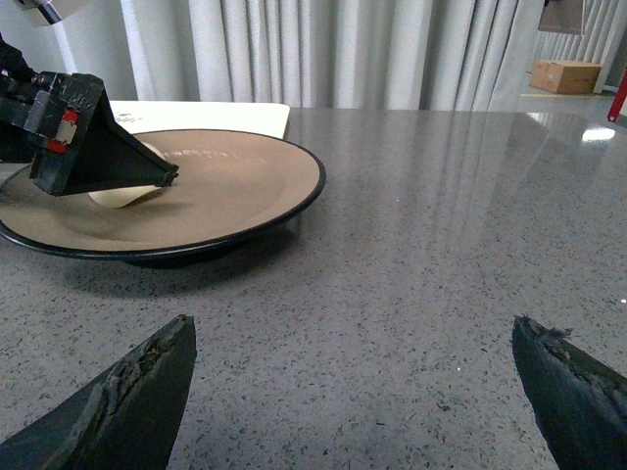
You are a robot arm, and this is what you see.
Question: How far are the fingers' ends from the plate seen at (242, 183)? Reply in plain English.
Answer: About 25.2 cm straight-line.

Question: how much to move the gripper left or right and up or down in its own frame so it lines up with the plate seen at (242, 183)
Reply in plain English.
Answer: The gripper should go 7.0 cm left and 5.5 cm down.

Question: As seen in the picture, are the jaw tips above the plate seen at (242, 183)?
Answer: No.

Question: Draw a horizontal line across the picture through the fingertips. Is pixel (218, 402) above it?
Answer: No.

